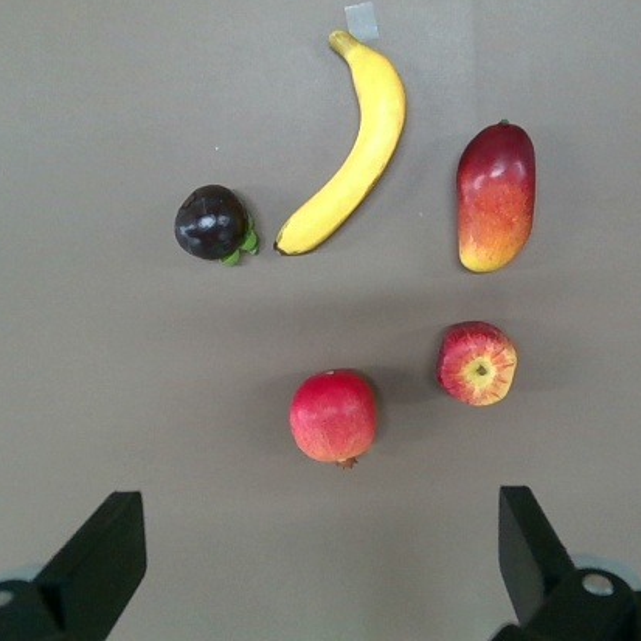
- Which way is the banana from the fingertips, left or right, and how far?
Options: right by 24 millimetres | left by 24 millimetres
- right by 24 millimetres
- Which way is the apple near (477,357) from the fingertips, left or right, and how far?
Options: left by 102 millimetres | right by 102 millimetres
- right by 102 millimetres
- How far is it, along the gripper's heading, from the fingertips to the apple near (477,357)?
Options: 322 millimetres | 156 millimetres | 663 millimetres | 76 millimetres
- 322 millimetres
- How far am I from the pomegranate, measured at the fingertips?
Options: 202 millimetres | 337 millimetres
- 337 millimetres
